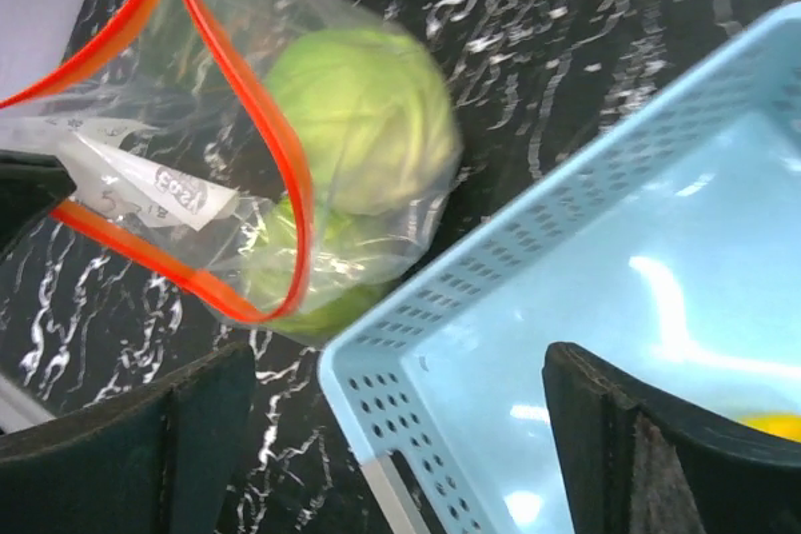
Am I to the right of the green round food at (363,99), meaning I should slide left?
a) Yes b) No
a
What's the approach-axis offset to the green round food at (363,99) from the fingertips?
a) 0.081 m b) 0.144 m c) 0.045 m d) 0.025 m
b
